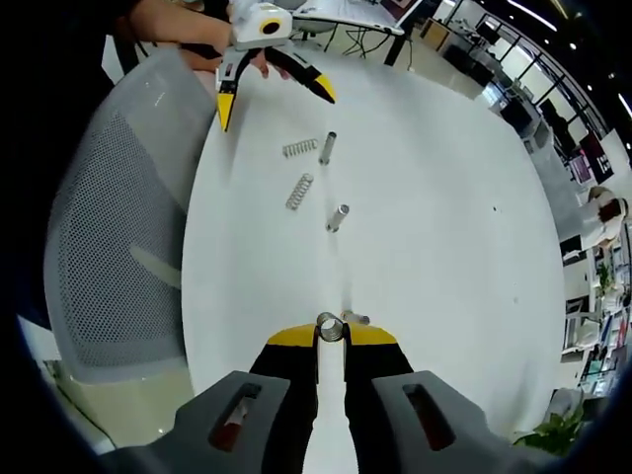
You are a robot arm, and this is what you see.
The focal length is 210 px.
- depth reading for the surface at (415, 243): 287 millimeters
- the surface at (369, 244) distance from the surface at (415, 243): 74 millimeters
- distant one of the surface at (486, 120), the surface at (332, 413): The surface at (486, 120)
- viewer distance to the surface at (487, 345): 258 millimeters
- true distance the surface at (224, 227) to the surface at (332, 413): 276 millimeters
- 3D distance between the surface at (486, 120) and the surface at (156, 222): 975 millimeters
